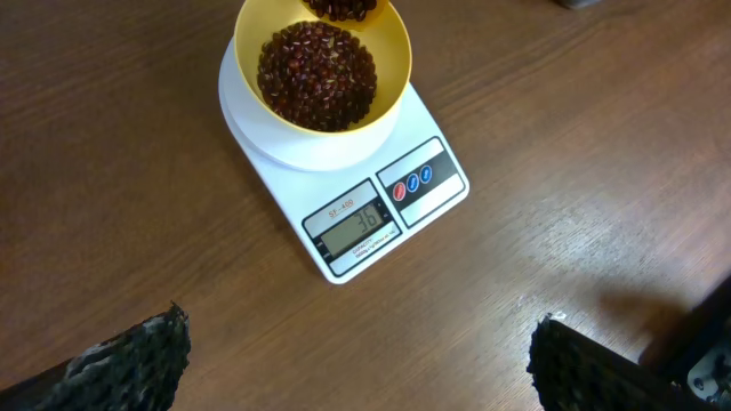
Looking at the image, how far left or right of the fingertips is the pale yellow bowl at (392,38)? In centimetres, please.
Roughly 1.9 centimetres right for the pale yellow bowl at (392,38).
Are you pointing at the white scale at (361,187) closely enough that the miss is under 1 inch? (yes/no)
no
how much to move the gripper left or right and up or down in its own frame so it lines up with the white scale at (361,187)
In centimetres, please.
To line the gripper up with the white scale at (361,187) in its own frame, it should move 0.4 centimetres left and 5.0 centimetres down.
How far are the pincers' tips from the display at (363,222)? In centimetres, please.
Around 21.4 centimetres, I'd say.
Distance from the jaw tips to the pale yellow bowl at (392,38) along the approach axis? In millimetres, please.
Close to 231 millimetres.
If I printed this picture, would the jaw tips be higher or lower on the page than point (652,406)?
In the picture, the jaw tips appear higher than point (652,406).
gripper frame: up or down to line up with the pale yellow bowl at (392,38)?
In the gripper's own frame, pointing straight at the pale yellow bowl at (392,38) requires the gripper to move up.
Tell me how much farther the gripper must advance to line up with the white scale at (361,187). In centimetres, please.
The white scale at (361,187) is 21.2 centimetres ahead.
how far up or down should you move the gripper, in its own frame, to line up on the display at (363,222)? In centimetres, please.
For the arm to point straight at the display at (363,222), its up/down shift in gripper coordinates is 7.5 centimetres down.
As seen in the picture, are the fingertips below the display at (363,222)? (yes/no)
Yes.
